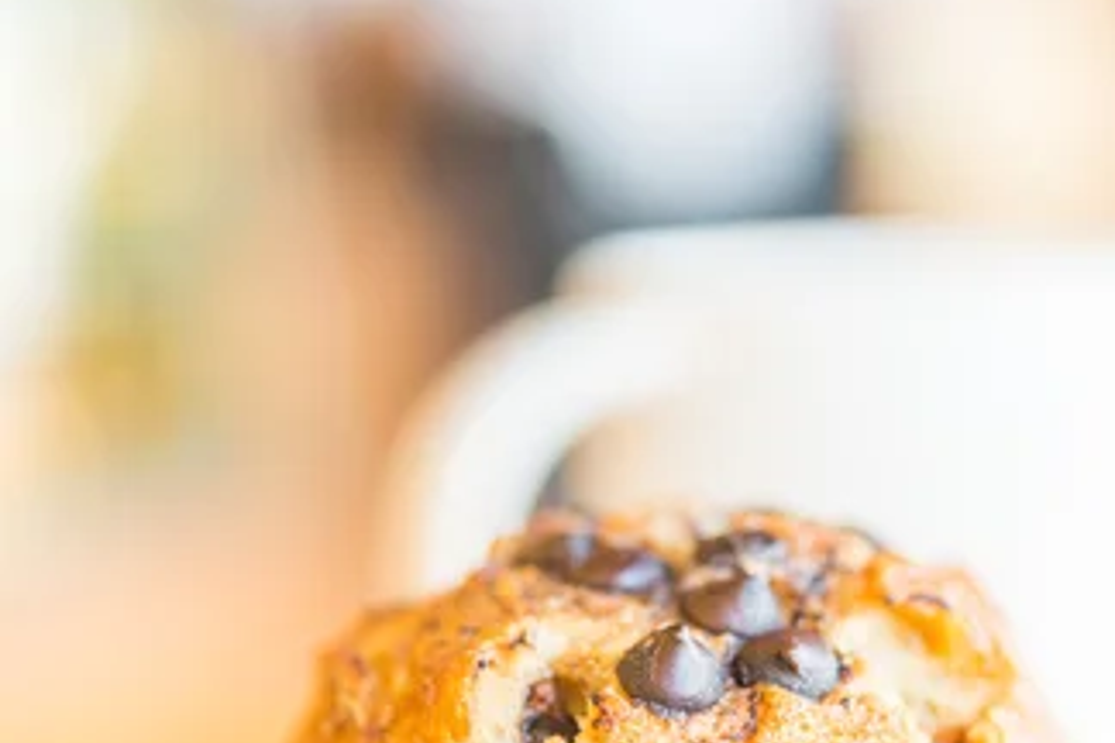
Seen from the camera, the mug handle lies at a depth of 55.6 cm.
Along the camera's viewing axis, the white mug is 56.7 cm out.
